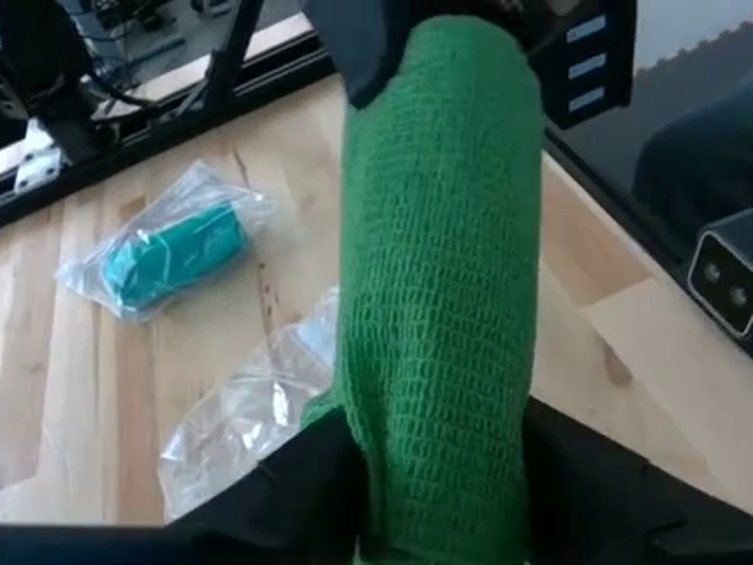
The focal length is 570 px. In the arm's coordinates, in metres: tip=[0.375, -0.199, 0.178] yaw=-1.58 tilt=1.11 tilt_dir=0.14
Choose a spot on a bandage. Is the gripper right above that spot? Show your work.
Bandage: at (440, 317)
Going straight down, the gripper lands at: (431, 421)
Gap right in the image ≈ 0.008 m
Gap up in the image ≈ 0.002 m
Image right, in the arm's axes = (cos(yaw), sin(yaw)) = (cos(-1.58), sin(-1.58)) = (-0.009, -1.000)
Image up, in the arm's axes = (-sin(yaw), cos(yaw)) = (1.000, -0.009)
Move = gap right · image right + gap up · image up = 0.008 · (-0.009, -1.000) + 0.002 · (1.000, -0.009) = (0.002, -0.008) m
Goal = tip + move = (0.375, -0.199) + (0.002, -0.008) = (0.377, -0.207) m
Length of the move = √(0.002² + (-0.008)²) = 0.008 m
Lined up (within 0.02 m)? 0.008 < 0.02, so yes
